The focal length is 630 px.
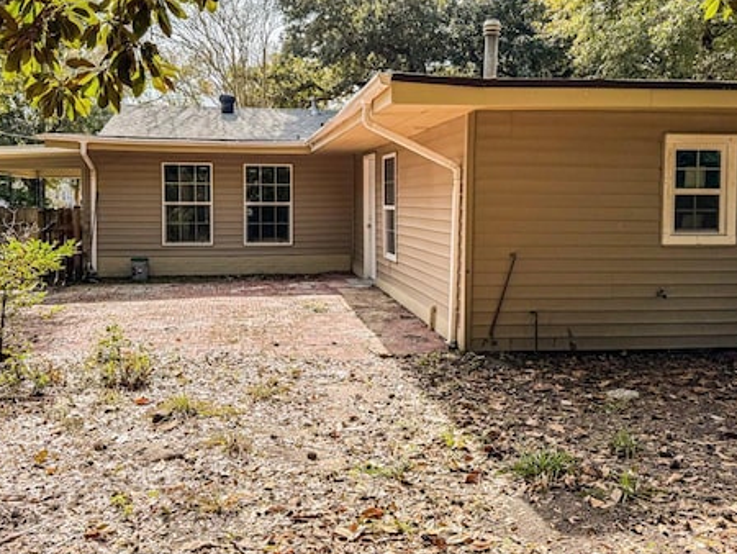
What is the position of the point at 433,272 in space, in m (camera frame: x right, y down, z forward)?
(0.69, -0.05, 6.80)

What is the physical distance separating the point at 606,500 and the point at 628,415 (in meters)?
1.37

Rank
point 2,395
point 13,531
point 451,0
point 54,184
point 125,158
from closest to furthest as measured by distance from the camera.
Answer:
point 13,531 → point 2,395 → point 125,158 → point 451,0 → point 54,184

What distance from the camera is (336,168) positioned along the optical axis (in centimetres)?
1135

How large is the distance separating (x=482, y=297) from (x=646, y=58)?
1029 cm

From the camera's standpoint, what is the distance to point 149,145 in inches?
394

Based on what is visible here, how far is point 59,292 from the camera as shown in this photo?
9.18m

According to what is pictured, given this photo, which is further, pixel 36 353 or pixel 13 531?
pixel 36 353

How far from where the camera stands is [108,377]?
15.5ft

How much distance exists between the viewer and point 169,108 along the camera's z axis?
1208 cm

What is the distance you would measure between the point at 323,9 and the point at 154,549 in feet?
55.8

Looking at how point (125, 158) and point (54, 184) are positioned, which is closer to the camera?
point (125, 158)

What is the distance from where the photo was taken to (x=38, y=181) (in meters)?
17.7

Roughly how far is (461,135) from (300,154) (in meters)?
5.76

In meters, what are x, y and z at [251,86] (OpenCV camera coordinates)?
(-4.24, -6.90, 22.19)

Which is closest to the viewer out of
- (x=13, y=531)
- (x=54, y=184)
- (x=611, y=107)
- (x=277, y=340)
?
(x=13, y=531)

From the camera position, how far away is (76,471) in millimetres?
3269

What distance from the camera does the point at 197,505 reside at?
295cm

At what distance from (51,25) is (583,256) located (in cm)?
498

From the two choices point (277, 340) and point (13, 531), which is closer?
point (13, 531)

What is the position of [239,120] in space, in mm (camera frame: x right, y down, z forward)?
(-2491, -3031, 11913)

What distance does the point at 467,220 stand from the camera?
222 inches

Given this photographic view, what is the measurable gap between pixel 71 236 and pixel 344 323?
581 centimetres
